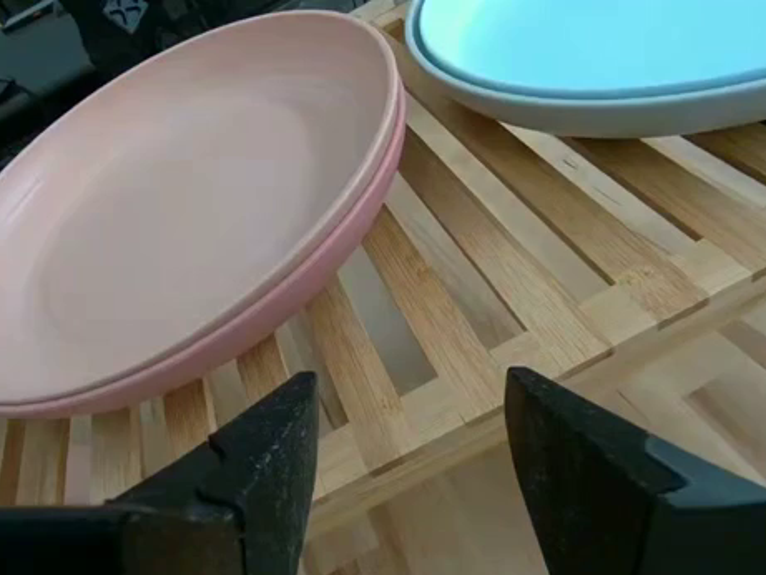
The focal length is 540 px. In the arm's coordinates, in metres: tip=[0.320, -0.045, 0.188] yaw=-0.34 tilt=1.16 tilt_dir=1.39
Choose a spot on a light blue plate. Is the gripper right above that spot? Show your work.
Light blue plate: pixel (545, 49)
Spot straight below the gripper: (447, 462)
Error right in the image ≈ 0.062 m
Error up in the image ≈ 0.155 m
Image right, in the arm's axes = (cos(yaw), sin(yaw)) = (cos(-0.34), sin(-0.34)) = (0.943, -0.333)
Image up, in the arm's axes = (-sin(yaw), cos(yaw)) = (0.333, 0.943)
Move = error right · image right + error up · image up = 0.062 · (0.943, -0.333) + 0.155 · (0.333, 0.943) = (0.110, 0.126) m
New position = tip + move = (0.320, -0.045) + (0.110, 0.126) = (0.430, 0.081) m
Distance to move = √(0.110² + 0.126²) = 0.167 m
Lined up (within 0.02 m)? 0.167 ≥ 0.02, so no
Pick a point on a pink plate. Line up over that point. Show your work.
Pink plate: pixel (188, 183)
Spot straight below the gripper: (447, 462)
Error right in the image ≈ -0.088 m
Error up in the image ≈ 0.130 m
Image right, in the arm's axes = (cos(yaw), sin(yaw)) = (cos(-0.34), sin(-0.34)) = (0.943, -0.333)
Image up, in the arm's axes = (-sin(yaw), cos(yaw)) = (0.333, 0.943)
Move = error right · image right + error up · image up = -0.088 · (0.943, -0.333) + 0.130 · (0.333, 0.943) = (-0.040, 0.152) m
New position = tip + move = (0.320, -0.045) + (-0.040, 0.152) = (0.280, 0.107) m
Distance to move = √((-0.040)² + 0.152²) = 0.157 m
Lined up already (within 0.02 m)? 0.157 ≥ 0.02, so no
